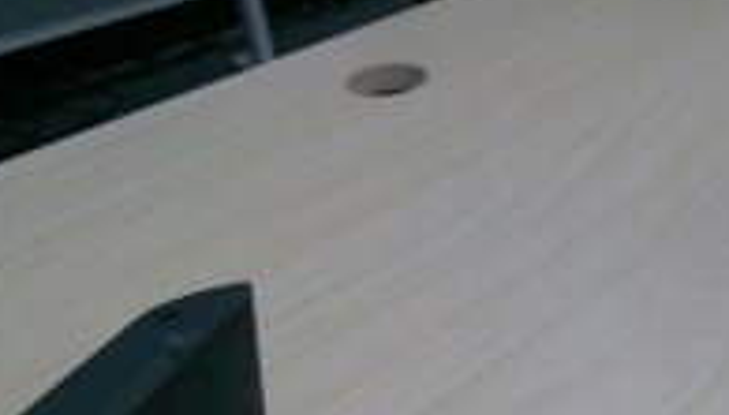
the spot at pixel (91, 9) distance to camera:
2099 millimetres
the spot at pixel (469, 121) distance to camera:
454 millimetres
the spot at pixel (469, 20) distance to camera:
583 millimetres
